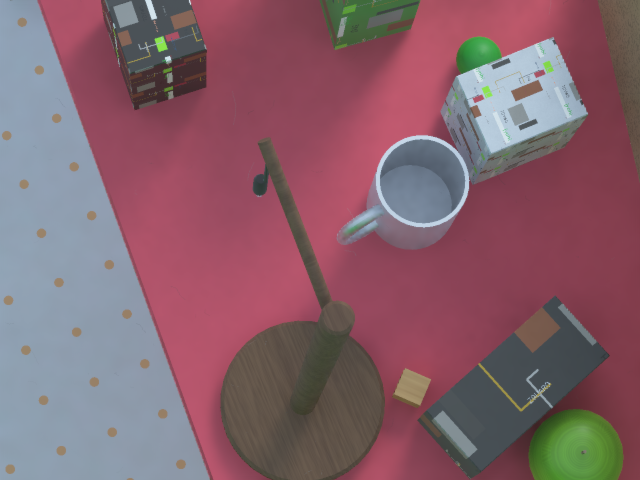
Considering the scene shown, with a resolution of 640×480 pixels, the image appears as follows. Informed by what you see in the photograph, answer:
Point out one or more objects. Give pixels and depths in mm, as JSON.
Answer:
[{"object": "box", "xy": [513, 387], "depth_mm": 1789}, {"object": "mug", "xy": [413, 193], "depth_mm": 1884}]

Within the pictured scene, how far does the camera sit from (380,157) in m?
1.89

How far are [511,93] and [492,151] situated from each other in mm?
47

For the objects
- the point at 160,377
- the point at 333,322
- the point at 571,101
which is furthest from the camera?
the point at 160,377

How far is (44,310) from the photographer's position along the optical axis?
2.53 m

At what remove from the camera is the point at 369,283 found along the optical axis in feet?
6.15

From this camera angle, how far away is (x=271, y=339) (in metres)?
1.85

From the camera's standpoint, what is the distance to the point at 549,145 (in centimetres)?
185.5

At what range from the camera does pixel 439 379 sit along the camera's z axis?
1.86 metres

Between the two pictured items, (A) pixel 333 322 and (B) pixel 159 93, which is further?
(B) pixel 159 93

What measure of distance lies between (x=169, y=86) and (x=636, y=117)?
36.6cm

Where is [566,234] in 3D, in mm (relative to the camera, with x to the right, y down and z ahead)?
(196, -4, 1888)

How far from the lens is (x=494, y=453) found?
1.78 meters

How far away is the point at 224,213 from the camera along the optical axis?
187.8 centimetres

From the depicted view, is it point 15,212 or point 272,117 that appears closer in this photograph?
point 272,117

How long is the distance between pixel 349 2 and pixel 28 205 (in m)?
0.86

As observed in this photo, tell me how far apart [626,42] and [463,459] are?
1.142 feet

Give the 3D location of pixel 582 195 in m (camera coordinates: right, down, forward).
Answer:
(0.209, -0.035, 1.894)
